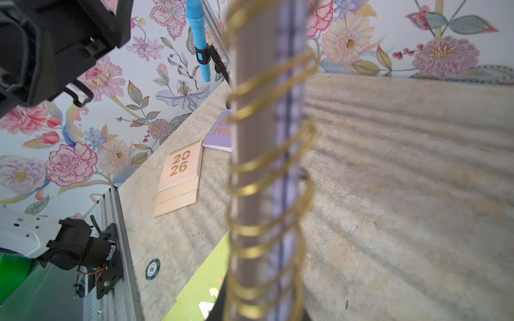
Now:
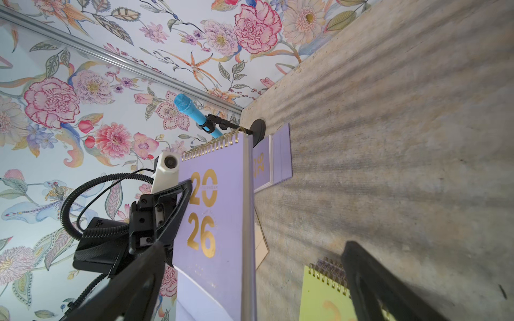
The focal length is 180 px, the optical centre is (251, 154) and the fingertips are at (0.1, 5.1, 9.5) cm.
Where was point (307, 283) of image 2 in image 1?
[223, 244]
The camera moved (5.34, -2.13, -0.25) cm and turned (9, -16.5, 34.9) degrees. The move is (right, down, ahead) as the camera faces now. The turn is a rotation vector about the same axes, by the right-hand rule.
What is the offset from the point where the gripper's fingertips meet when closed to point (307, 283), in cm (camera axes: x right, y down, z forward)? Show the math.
Match in image 1: (223, 244)
Lens distortion: small, but non-square pixels can throw off triangulation
Estimated depth: about 28.5 cm
Right of the camera: about 9.0 cm
Down from the camera: about 19.2 cm
From the fingertips = (right, down, depth) - fingertips = (9.0, 19.2, 28.5) - (0.1, 5.1, 9.5) = (8.9, 14.1, 19.0) cm
Between the fingers? no
